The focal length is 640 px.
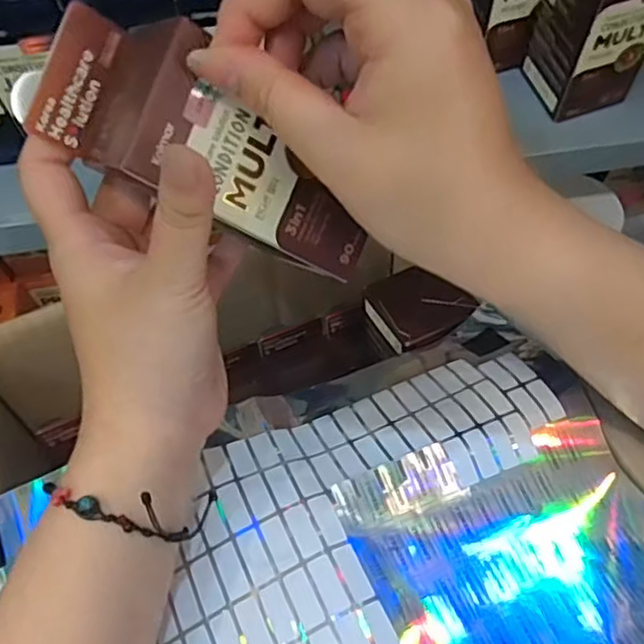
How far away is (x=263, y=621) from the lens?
0.873 ft

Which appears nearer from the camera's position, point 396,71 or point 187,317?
point 396,71

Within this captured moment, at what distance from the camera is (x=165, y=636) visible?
272mm

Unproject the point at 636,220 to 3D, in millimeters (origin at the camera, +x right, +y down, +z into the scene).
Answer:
(413, -132, 836)

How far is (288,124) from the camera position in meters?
0.221

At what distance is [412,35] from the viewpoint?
0.190 m

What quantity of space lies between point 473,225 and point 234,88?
9.5 cm

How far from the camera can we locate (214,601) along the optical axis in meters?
0.276

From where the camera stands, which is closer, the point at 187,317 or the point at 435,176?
the point at 435,176

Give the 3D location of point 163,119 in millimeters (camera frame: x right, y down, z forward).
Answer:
(-56, -71, 238)

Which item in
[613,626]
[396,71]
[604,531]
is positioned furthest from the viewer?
[604,531]

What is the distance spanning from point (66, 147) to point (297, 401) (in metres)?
0.167

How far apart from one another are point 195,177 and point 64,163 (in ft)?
0.278

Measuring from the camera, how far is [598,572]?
28.8 cm

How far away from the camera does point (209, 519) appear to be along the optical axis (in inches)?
11.75

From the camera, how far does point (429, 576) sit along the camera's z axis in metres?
0.278

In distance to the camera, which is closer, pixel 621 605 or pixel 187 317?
pixel 187 317

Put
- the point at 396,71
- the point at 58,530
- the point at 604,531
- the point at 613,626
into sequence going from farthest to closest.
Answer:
the point at 604,531, the point at 613,626, the point at 58,530, the point at 396,71

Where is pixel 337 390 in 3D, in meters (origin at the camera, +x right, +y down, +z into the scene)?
(0.010, 0.039, 0.363)

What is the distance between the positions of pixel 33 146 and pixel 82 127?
0.067 ft

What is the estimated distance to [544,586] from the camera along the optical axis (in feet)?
0.923

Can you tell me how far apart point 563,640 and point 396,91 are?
23.4 cm

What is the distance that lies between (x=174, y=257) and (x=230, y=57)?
0.232ft
